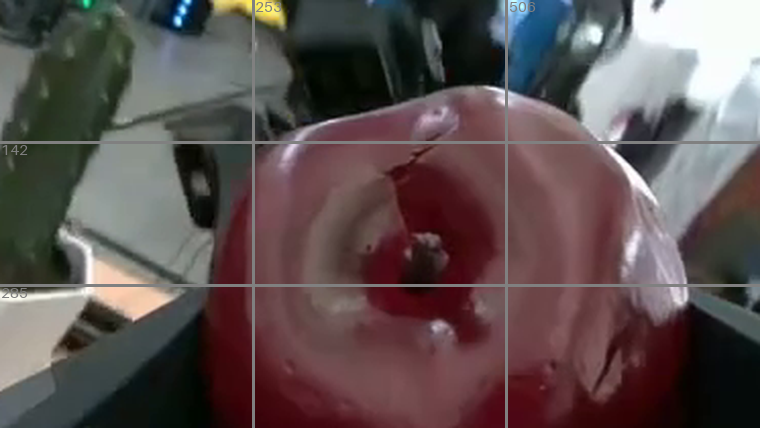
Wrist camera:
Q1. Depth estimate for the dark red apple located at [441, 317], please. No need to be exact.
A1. Around 0.08 metres.

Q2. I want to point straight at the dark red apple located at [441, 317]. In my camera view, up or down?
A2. Go up.

